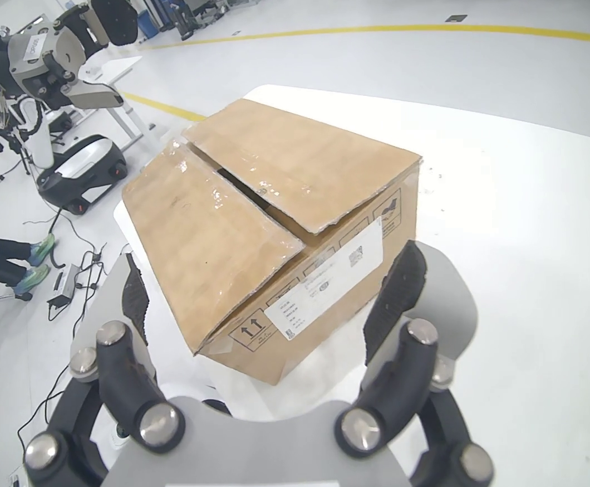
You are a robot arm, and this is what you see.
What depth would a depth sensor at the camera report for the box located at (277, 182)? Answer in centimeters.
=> Approximately 25.1cm
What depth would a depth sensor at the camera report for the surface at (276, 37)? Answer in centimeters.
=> Approximately 267.8cm
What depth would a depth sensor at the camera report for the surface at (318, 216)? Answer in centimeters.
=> Approximately 21.2cm
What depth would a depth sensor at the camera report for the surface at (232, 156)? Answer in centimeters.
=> Approximately 30.1cm
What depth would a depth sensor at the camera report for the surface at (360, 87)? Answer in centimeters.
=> Approximately 170.7cm
